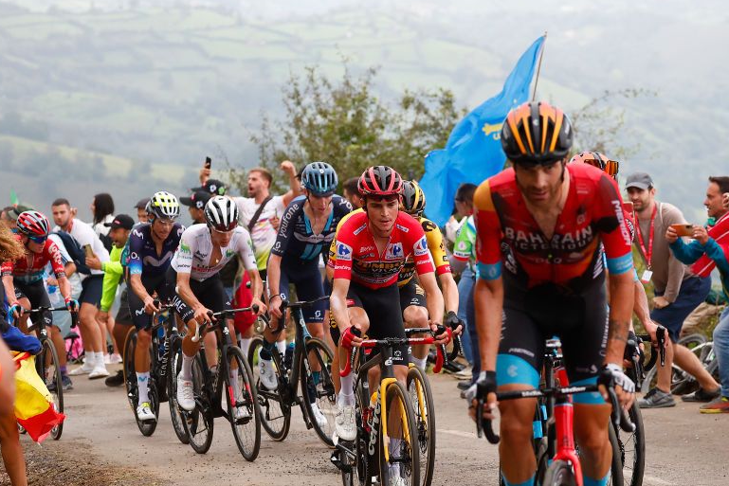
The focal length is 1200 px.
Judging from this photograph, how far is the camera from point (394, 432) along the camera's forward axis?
757cm

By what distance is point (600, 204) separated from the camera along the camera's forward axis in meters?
5.57

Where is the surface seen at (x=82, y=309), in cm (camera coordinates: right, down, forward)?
(-407, 96, 1737)

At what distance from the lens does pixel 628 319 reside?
561cm

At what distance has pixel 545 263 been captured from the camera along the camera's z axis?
5675 mm

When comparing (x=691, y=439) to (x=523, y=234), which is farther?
(x=691, y=439)

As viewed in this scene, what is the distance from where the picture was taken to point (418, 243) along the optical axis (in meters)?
8.46

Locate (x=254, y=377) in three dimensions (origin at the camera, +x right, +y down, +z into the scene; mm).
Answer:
(-960, 1175, 10497)

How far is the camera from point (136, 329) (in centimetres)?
1220

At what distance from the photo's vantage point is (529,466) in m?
5.63

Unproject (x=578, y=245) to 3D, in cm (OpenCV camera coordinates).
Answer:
(100, 1, 561)

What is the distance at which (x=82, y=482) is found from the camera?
32.1 ft

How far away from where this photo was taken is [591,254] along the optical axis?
5729mm

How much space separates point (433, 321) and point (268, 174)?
27.6 feet

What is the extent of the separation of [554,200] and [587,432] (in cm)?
111

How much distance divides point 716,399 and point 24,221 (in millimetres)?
7959

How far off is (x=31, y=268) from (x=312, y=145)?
12.8 m

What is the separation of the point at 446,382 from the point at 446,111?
13518 millimetres

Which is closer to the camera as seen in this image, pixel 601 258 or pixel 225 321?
pixel 601 258

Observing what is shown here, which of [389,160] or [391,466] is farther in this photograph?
[389,160]

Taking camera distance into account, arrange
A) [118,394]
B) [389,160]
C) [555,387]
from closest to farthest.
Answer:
[555,387] < [118,394] < [389,160]

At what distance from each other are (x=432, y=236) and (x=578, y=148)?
23.8 m

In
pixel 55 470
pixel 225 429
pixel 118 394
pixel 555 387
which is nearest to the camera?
pixel 555 387
